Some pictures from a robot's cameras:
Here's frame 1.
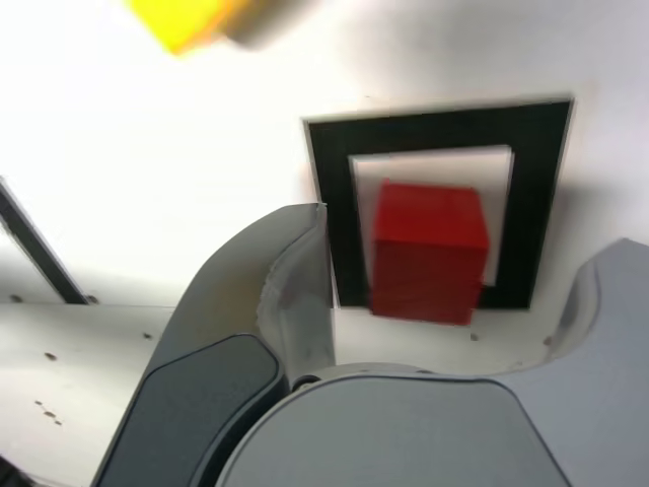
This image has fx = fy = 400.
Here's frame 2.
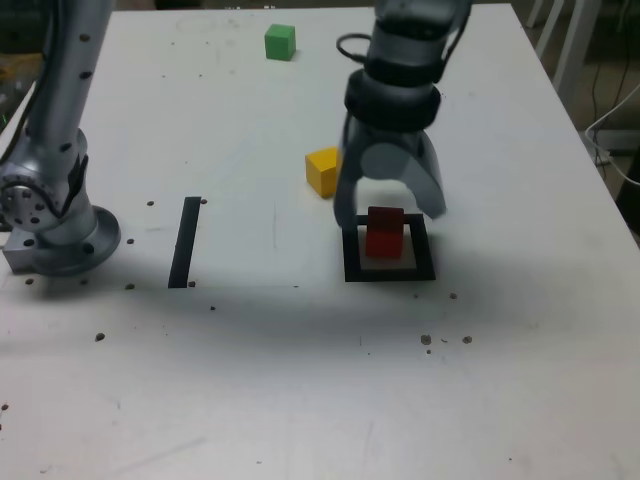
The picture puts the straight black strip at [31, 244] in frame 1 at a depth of 23.5 centimetres.
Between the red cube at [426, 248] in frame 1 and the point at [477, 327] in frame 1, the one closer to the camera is the red cube at [426, 248] in frame 1.
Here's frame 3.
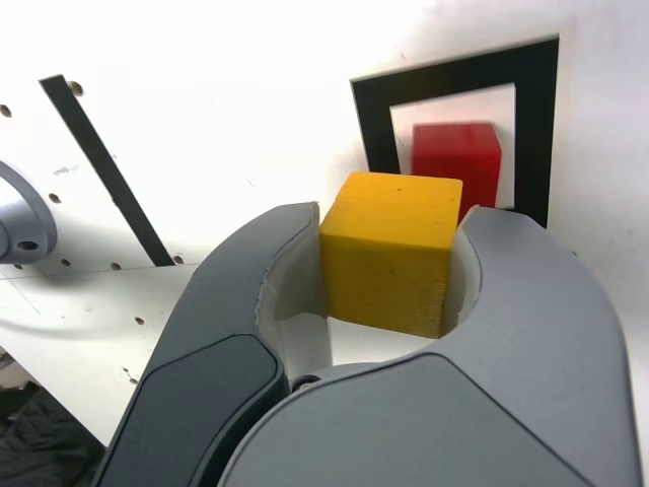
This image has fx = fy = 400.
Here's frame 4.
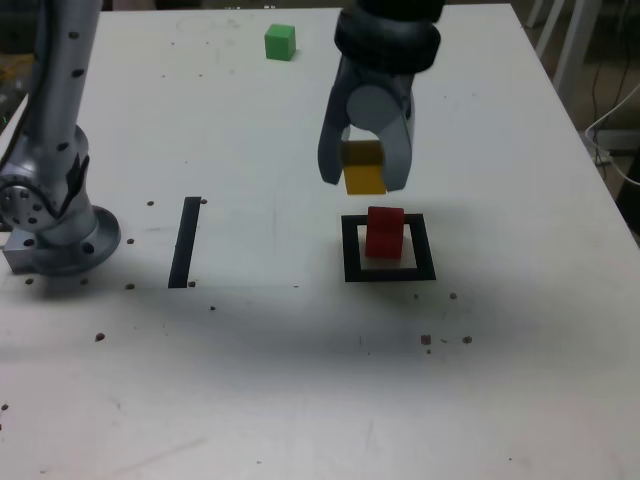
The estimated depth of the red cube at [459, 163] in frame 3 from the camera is 18.0 centimetres.
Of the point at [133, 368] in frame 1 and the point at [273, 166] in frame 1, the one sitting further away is the point at [133, 368] in frame 1.
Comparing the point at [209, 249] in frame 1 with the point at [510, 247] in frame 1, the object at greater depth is the point at [209, 249] in frame 1.
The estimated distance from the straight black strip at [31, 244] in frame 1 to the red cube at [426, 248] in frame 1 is 23.2 centimetres.
